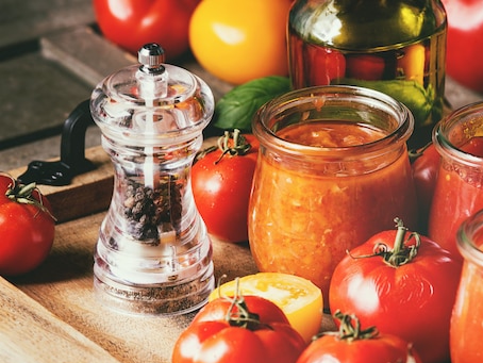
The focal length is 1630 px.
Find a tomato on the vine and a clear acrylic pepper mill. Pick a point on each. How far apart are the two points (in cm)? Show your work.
Tomato on the vine: at (400, 289), depth ~ 69.9 cm
Clear acrylic pepper mill: at (152, 188), depth ~ 75.8 cm
Gap across the image ~ 12.1 cm
Depth gap = 75.8 - 69.9 = 5.9 cm
Total distance = sqrt(gap across the image**2 + depth gap**2) = sqrt(12.1**2 + 5.9**2) = 13.5 cm
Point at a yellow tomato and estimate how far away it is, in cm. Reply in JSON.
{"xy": [283, 296], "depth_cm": 72.9}
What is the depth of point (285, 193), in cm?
74.3
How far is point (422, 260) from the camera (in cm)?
70.6
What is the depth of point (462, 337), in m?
0.670
